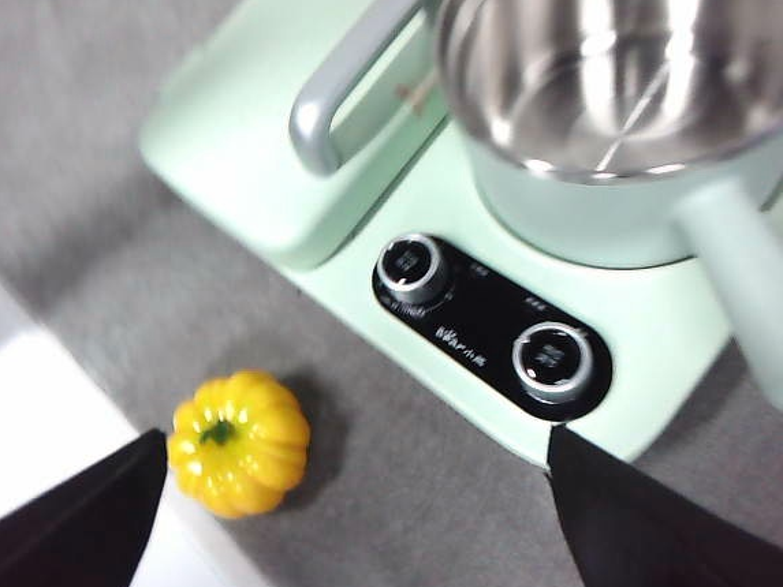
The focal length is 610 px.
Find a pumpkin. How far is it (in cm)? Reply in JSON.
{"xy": [238, 442], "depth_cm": 33.5}
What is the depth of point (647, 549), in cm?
8.6
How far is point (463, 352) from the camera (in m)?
0.304
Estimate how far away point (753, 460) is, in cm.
29.6
